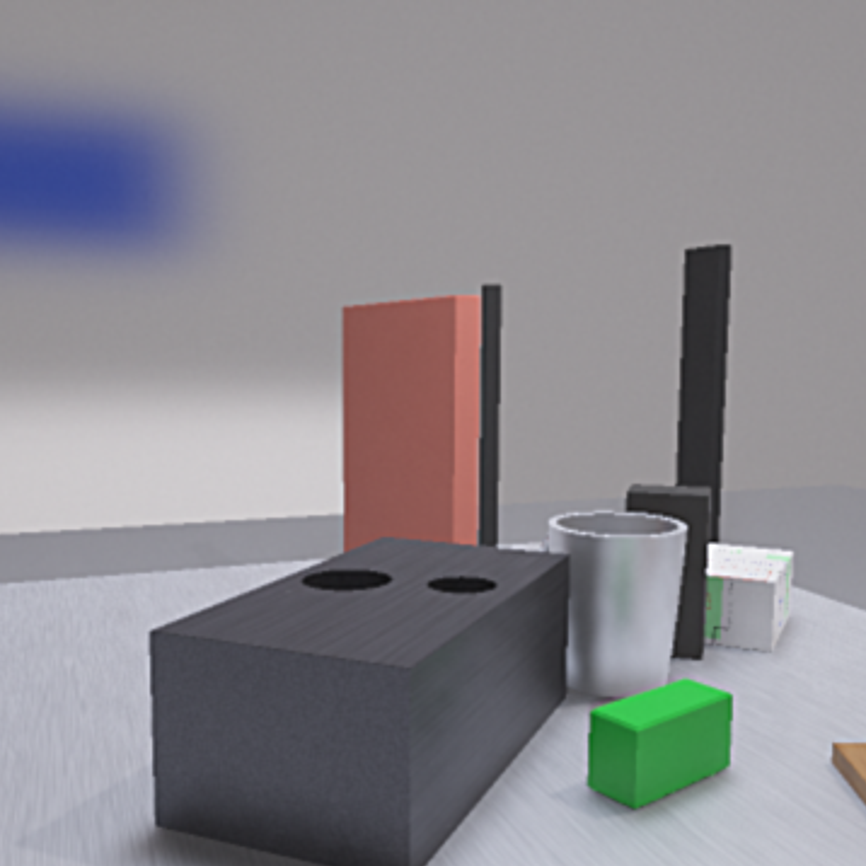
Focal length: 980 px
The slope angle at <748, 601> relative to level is 90°.
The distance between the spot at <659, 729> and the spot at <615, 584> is 121 millimetres.
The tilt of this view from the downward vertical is 85°.
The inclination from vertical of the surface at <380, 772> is 0°.
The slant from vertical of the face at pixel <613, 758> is 0°.
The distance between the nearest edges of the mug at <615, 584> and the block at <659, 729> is 67 millimetres.
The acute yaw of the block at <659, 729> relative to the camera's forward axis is 52°.
